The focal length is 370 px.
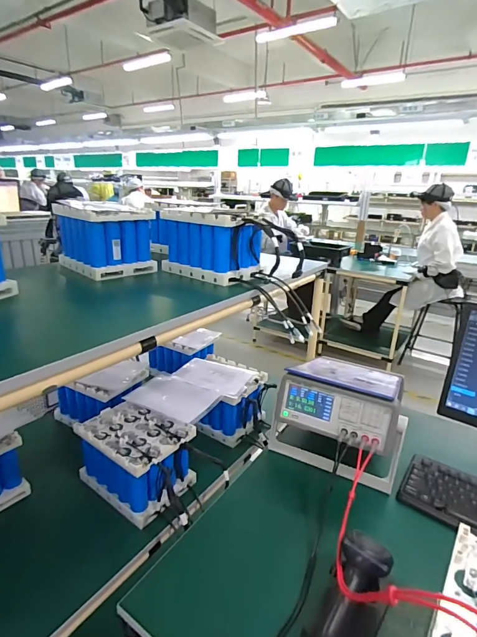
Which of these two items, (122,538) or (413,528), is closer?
(413,528)

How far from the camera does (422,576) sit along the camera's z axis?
1.800 ft

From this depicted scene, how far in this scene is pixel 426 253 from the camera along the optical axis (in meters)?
2.544

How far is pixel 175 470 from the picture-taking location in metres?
0.862

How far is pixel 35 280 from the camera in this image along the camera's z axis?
4.622 ft

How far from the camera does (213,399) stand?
0.967m

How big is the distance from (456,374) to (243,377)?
0.545 meters

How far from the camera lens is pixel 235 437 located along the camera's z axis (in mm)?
1057

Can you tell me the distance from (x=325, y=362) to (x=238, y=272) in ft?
1.061

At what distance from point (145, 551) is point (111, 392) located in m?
0.411

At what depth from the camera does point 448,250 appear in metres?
2.456

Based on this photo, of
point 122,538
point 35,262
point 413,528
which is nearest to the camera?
point 413,528

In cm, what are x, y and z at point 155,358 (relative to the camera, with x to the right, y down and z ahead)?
(-30.8, 15.0, 136.6)

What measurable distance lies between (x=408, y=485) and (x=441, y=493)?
2.36 inches

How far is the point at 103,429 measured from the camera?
86.4 cm

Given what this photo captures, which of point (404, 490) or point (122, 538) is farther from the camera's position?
point (122, 538)

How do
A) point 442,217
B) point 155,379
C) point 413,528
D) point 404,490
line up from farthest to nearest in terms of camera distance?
1. point 442,217
2. point 155,379
3. point 404,490
4. point 413,528

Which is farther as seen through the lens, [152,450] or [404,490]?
[152,450]

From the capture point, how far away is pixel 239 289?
0.920m

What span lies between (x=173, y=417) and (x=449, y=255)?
91.10 inches

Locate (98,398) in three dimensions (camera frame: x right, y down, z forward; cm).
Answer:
(-38.1, 21.8, 99.7)

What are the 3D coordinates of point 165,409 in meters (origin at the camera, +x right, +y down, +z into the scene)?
(-0.187, 0.233, 0.933)

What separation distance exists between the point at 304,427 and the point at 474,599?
0.389 m
